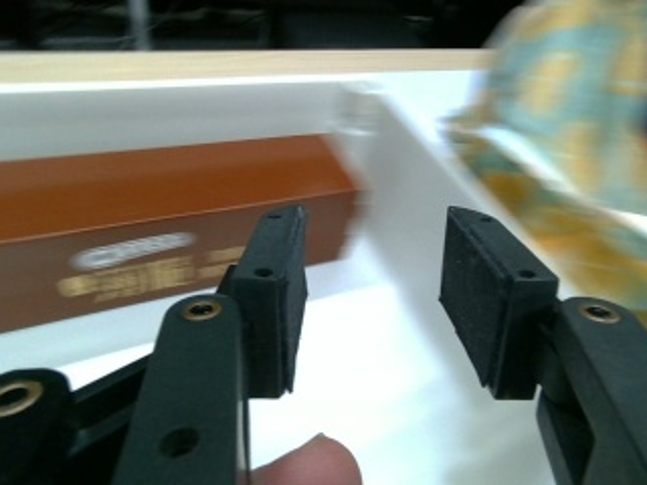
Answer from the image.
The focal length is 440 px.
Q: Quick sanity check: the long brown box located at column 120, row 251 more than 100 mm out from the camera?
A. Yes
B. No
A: A
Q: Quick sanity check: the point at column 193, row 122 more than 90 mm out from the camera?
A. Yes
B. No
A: A
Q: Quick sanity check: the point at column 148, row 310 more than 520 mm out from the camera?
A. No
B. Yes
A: A
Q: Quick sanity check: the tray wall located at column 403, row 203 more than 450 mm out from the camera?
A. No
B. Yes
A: A
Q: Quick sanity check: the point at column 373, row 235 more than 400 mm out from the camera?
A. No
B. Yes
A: A
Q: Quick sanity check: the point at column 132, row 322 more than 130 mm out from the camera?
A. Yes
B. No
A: A
